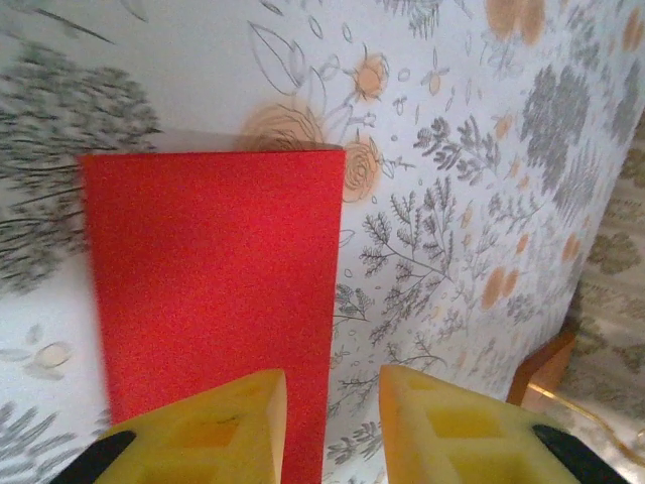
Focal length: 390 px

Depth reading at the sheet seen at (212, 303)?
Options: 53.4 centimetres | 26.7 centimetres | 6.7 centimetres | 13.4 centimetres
13.4 centimetres

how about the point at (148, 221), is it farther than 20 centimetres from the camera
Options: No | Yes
No

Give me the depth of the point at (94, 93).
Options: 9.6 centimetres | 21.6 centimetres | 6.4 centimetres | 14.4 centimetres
9.6 centimetres

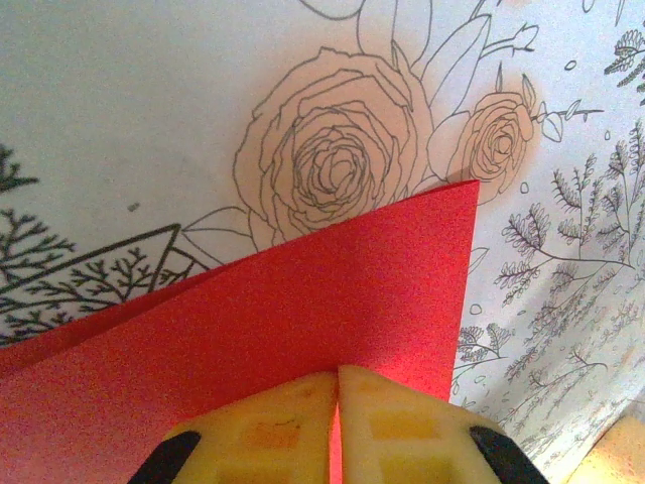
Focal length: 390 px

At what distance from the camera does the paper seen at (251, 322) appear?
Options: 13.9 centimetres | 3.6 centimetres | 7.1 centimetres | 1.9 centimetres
7.1 centimetres

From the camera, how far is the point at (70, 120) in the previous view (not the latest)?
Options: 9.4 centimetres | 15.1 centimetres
9.4 centimetres

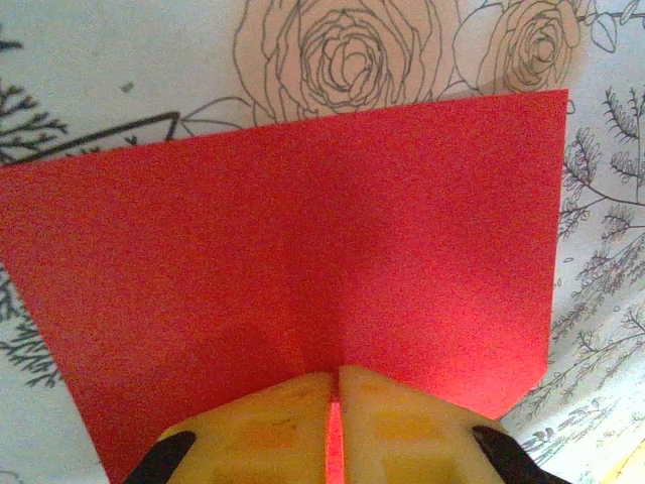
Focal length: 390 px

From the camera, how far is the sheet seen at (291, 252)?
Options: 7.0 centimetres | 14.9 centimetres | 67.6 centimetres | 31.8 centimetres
7.0 centimetres

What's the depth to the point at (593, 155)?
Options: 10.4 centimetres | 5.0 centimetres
10.4 centimetres

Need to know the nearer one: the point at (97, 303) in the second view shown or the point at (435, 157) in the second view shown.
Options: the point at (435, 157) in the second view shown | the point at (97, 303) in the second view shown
the point at (97, 303) in the second view shown

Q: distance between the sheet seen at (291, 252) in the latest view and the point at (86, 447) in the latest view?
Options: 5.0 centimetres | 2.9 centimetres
5.0 centimetres

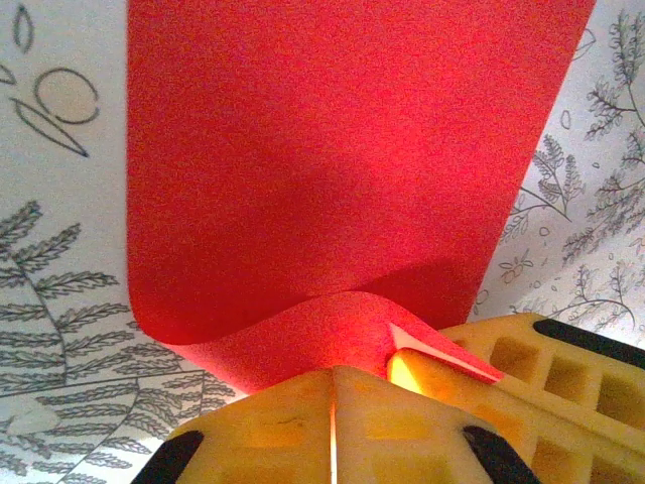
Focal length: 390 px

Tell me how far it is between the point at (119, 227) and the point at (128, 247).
0.4 centimetres

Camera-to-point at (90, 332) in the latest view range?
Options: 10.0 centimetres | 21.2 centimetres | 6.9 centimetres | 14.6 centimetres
6.9 centimetres

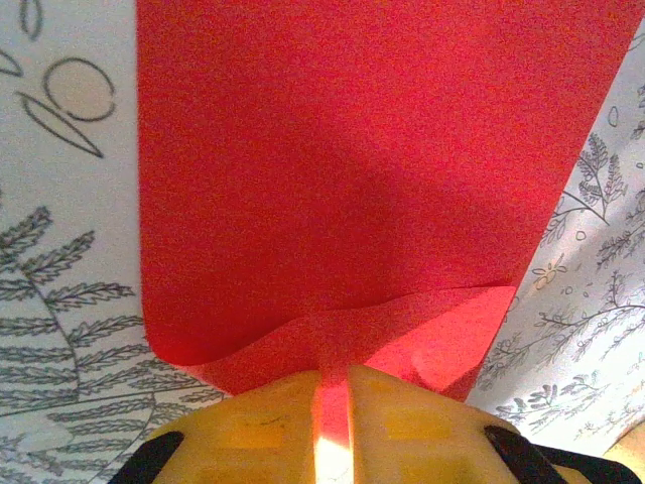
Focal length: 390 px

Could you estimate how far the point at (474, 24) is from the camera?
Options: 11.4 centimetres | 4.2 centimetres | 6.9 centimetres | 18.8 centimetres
6.9 centimetres

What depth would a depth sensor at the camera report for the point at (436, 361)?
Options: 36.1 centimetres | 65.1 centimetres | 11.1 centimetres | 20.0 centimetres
11.1 centimetres

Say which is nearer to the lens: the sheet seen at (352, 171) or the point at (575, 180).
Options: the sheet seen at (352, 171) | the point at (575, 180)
the sheet seen at (352, 171)

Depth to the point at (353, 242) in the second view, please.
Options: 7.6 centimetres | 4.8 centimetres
7.6 centimetres

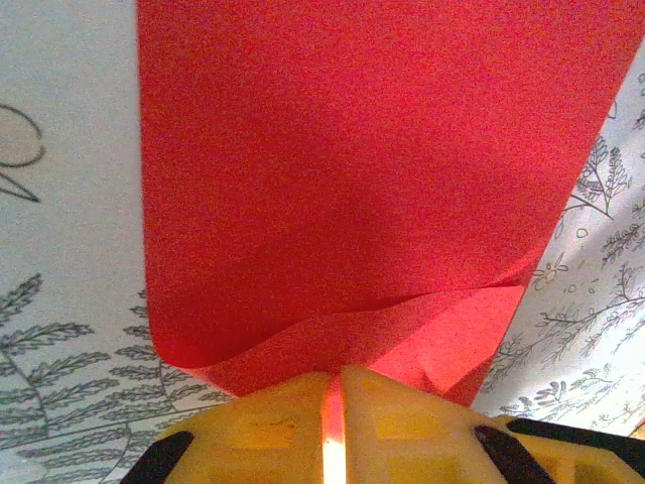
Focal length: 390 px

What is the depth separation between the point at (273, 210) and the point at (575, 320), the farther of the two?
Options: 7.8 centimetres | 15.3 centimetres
7.8 centimetres

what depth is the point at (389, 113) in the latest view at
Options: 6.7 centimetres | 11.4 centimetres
6.7 centimetres

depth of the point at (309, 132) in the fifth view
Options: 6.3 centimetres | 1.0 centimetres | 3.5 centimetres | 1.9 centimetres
6.3 centimetres

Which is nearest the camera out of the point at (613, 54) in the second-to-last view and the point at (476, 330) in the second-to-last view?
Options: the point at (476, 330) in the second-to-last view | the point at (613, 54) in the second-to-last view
the point at (613, 54) in the second-to-last view

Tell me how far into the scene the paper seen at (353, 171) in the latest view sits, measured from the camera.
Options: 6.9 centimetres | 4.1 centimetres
6.9 centimetres

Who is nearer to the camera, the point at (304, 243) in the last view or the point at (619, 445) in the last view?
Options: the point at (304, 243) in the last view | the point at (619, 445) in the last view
the point at (304, 243) in the last view

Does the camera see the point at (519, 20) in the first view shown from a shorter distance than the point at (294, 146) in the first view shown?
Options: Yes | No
No

